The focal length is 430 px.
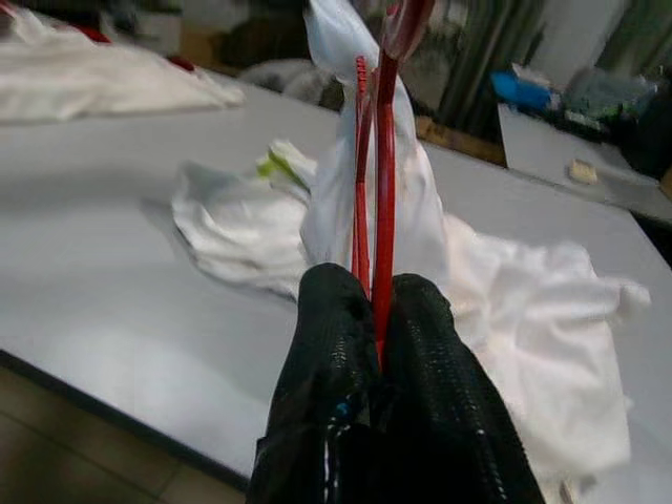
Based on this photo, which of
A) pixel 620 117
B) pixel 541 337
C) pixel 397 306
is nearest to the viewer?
pixel 397 306

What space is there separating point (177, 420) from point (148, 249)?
165 millimetres

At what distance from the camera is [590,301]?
27.8 centimetres

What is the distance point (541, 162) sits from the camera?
86.8 cm

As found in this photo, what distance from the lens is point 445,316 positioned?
0.253 ft

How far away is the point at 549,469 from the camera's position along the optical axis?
9.17 inches

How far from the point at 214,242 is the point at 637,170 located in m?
1.034

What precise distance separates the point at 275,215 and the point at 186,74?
53.1 centimetres

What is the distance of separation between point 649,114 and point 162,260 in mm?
1254

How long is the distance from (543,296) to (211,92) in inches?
25.49

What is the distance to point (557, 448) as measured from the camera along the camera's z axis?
23.4 centimetres

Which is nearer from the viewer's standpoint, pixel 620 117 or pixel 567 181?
pixel 567 181

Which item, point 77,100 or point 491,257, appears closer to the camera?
point 491,257

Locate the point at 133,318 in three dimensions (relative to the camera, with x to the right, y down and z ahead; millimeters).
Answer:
(-135, 46, 286)

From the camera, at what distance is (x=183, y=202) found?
38.4 cm

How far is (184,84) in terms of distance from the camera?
28.43 inches

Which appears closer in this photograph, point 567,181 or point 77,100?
point 77,100

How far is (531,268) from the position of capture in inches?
11.61

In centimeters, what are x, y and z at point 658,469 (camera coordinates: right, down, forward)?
(21.2, 14.2, 27.5)

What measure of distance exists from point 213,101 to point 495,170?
50.9 centimetres

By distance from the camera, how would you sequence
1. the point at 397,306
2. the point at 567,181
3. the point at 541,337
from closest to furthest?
the point at 397,306
the point at 541,337
the point at 567,181

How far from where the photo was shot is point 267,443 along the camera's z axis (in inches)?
2.40

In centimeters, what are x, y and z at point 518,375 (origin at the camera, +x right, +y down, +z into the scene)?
(11.3, 7.6, 25.7)
